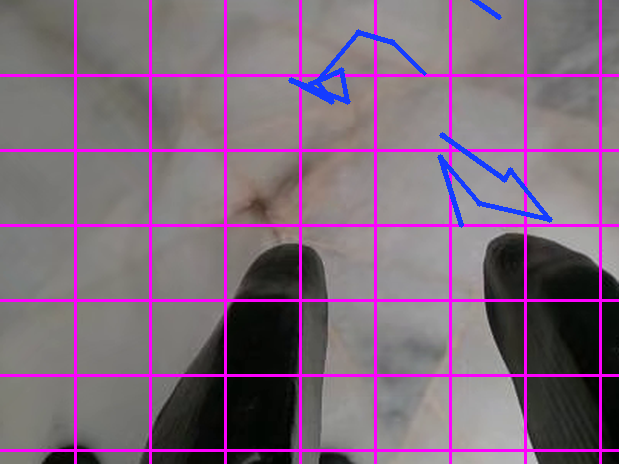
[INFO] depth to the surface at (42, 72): 841mm
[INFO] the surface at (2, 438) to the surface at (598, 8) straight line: 875mm
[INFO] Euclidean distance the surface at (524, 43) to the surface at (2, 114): 690mm
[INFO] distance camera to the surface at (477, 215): 695mm
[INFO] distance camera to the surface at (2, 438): 703mm
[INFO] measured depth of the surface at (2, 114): 840mm
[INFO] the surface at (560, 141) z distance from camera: 707mm
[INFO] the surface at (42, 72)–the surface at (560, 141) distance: 676mm
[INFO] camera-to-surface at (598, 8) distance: 763mm
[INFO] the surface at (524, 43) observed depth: 751mm
